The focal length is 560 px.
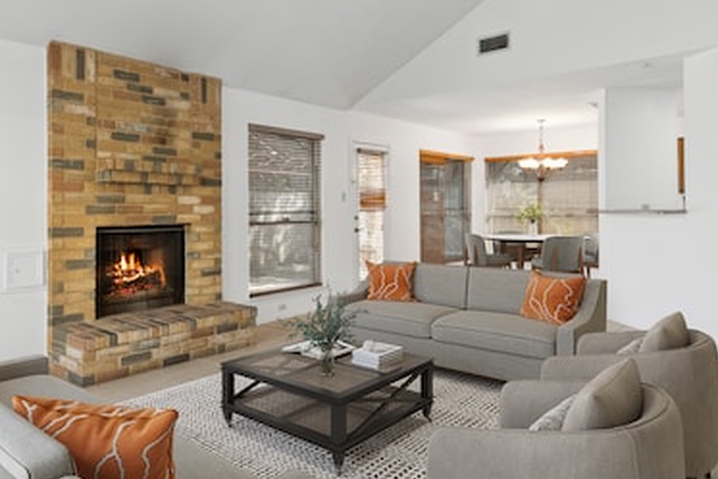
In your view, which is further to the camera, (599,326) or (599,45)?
(599,45)

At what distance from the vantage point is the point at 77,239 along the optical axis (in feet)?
14.2

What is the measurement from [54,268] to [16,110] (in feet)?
4.08

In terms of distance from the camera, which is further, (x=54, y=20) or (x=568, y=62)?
(x=568, y=62)

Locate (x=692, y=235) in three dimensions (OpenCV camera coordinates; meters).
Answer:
(2.90, -0.05, 5.27)

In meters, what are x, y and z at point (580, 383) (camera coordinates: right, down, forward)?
(0.83, 0.54, 2.27)

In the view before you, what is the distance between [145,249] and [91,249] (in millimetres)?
632

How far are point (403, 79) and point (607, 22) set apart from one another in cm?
225

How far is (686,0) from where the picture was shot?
16.4 ft

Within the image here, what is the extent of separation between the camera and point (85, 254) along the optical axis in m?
4.38

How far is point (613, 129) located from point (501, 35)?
1560 mm

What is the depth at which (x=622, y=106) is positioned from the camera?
20.6 feet

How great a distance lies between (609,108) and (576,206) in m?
3.12

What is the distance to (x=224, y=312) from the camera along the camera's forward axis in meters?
4.99

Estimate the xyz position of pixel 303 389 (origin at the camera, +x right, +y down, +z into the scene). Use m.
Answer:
(-0.30, 0.76, 2.92)

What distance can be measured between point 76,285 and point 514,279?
3.49m

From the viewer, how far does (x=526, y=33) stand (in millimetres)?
5838

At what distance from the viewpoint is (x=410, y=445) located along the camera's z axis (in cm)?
314

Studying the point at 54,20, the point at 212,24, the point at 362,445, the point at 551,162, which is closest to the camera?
the point at 362,445

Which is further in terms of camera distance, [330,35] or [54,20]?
[330,35]

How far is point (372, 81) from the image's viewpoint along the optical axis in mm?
6717

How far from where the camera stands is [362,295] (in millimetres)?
5087

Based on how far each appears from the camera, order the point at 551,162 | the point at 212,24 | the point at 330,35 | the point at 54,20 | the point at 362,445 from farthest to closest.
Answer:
the point at 551,162
the point at 330,35
the point at 212,24
the point at 54,20
the point at 362,445
